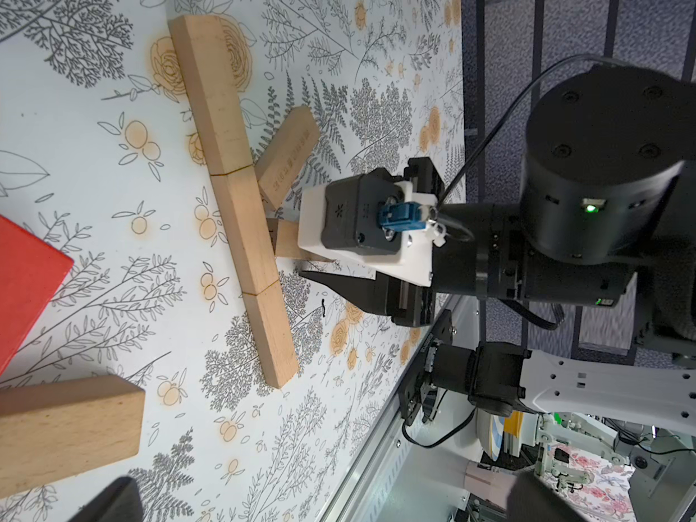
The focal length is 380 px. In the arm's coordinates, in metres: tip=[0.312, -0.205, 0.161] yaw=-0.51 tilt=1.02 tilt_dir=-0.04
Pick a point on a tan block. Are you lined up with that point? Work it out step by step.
Tan block: at (49, 431)
Going straight down, the gripper lands at: (96, 395)
Error right in the picture ~ -0.019 m
Error up in the picture ~ -0.007 m
Picture right, in the arm's axes = (cos(yaw), sin(yaw)) = (cos(-0.51), sin(-0.51)) = (0.873, -0.488)
Picture up, in the arm's axes = (-sin(yaw), cos(yaw)) = (0.488, 0.873)
Move = error right * picture right + error up * picture up = -0.019 * (0.873, -0.488) + (-0.007) * (0.488, 0.873) = (-0.020, 0.003) m
Goal = tip + move = (0.312, -0.205) + (-0.020, 0.003) = (0.292, -0.202) m
Distance to move = sqrt((-0.020)**2 + 0.003**2) = 0.02022 m
Lined up (within 0.02 m)? 0.02022 >= 0.02, so no
